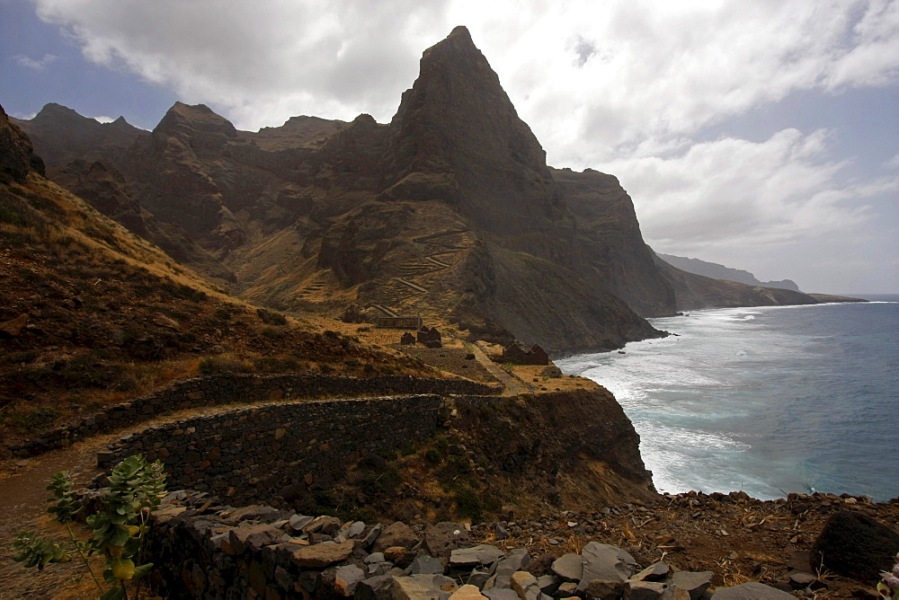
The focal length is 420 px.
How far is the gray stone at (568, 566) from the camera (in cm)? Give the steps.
Opposite edges: (551, 568), (582, 567)
Real span ≈ 33.8 cm
Apparent span = √((582 - 551)² + (568 - 567)²) = 31 px
Distance from the camera = focal length · real span / apparent span = 420 · 33.8 / 31 = 457.9 cm
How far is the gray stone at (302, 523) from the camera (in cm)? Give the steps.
Opposite edges: (289, 519), (311, 521)
Real span ≈ 27.5 cm
Apparent span = √((311 - 289)² + (521 - 519)²) = 22 px
Distance from the camera = focal length · real span / apparent span = 420 · 27.5 / 22 = 525.0 cm
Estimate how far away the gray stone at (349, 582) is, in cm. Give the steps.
Opposite edges: (349, 564), (349, 597)
Real span ≈ 30.7 cm
Apparent span = 597 - 564 = 33 px
Distance from the camera = focal length · real span / apparent span = 420 · 30.7 / 33 = 390.7 cm
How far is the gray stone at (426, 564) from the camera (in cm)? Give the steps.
Opposite edges: (409, 566), (443, 565)
Real span ≈ 36.7 cm
Apparent span = √((443 - 409)² + (566 - 565)²) = 34 px
Distance from the camera = focal length · real span / apparent span = 420 · 36.7 / 34 = 453.4 cm
